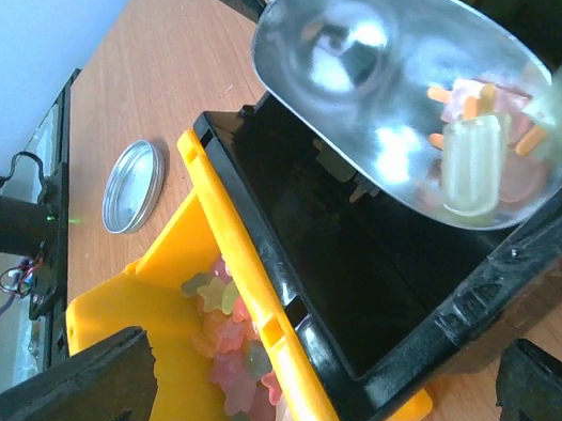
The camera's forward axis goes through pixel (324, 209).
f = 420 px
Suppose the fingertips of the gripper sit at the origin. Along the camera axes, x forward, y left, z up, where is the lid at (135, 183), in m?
(0.283, 0.173, 0.058)
